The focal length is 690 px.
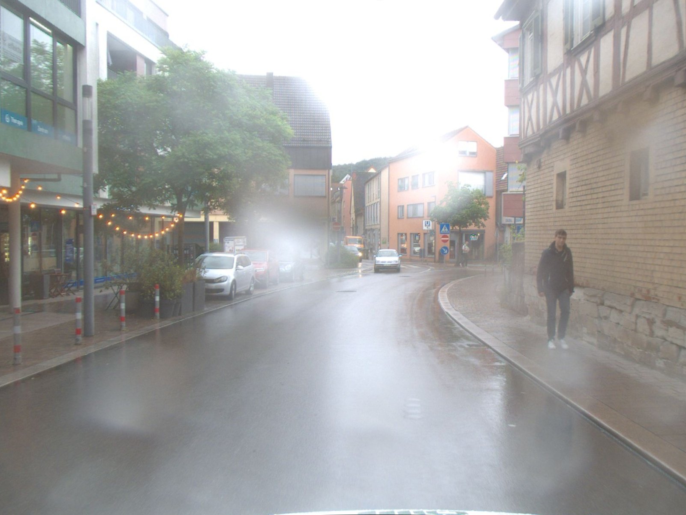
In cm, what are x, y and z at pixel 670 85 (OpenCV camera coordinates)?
(408, -205, 844)

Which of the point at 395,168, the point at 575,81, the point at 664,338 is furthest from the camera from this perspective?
the point at 395,168

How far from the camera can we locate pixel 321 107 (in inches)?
2161

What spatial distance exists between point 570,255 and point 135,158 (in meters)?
12.0

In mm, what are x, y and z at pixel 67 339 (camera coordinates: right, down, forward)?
(-4726, 1347, 12167)

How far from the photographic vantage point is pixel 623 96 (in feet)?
31.7

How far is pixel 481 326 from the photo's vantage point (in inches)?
551

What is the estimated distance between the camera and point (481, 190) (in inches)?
2623

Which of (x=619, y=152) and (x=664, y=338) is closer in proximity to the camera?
(x=664, y=338)

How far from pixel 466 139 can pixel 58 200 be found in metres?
49.1

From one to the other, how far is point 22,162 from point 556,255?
34.5ft

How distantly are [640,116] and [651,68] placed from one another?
822 mm

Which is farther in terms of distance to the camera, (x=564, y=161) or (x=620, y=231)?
(x=564, y=161)

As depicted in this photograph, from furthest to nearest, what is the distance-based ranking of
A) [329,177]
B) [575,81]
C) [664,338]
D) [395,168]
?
[395,168]
[329,177]
[575,81]
[664,338]

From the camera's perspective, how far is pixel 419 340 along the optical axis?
40.4 ft

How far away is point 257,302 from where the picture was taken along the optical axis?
71.9 feet

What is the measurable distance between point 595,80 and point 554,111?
2.18 metres

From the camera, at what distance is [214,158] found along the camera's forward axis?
54.0 ft

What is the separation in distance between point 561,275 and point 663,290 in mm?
2206

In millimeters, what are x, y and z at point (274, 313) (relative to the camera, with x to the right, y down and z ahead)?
(-1735, 1349, 17631)

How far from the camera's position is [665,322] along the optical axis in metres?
8.46

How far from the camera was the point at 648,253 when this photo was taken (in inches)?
357

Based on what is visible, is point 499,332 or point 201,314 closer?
point 499,332
